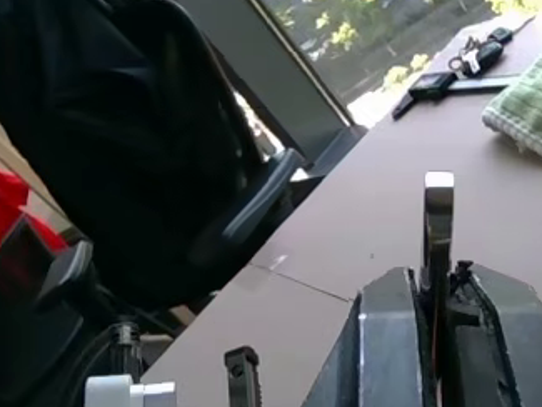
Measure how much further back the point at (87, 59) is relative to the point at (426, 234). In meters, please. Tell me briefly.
by 0.821 metres
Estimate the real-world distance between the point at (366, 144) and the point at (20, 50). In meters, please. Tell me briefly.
They're about 0.496 metres apart.
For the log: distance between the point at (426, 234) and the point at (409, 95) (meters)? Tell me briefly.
Roughly 0.655 metres in a straight line.
